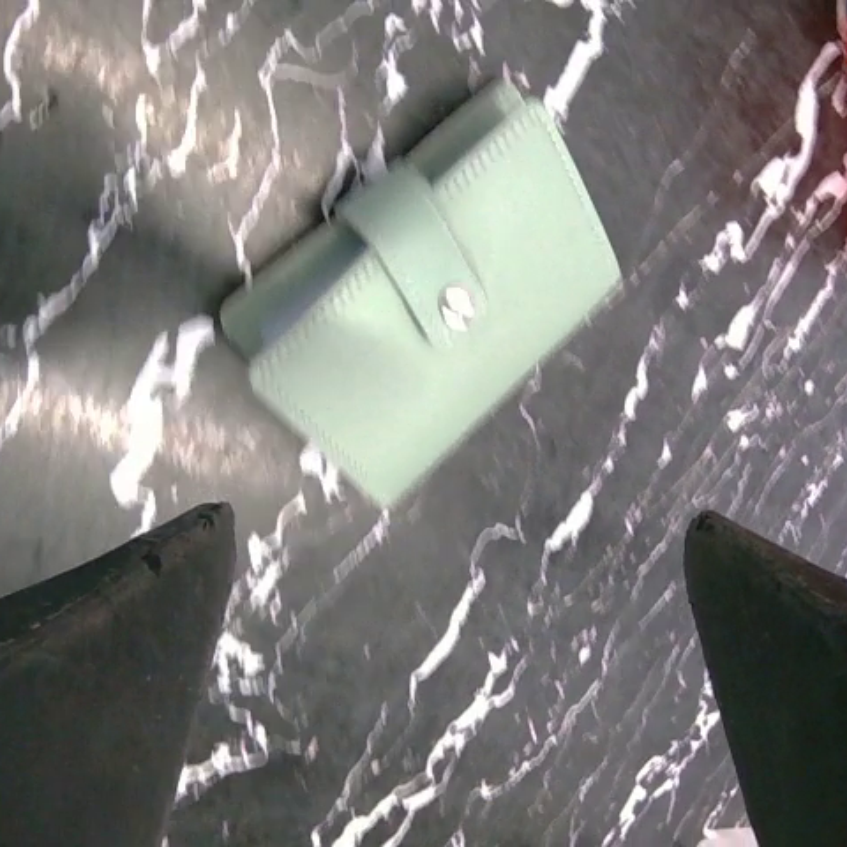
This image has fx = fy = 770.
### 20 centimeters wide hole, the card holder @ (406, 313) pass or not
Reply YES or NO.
YES.

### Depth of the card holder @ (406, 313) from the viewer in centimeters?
19.9 centimeters from the camera.

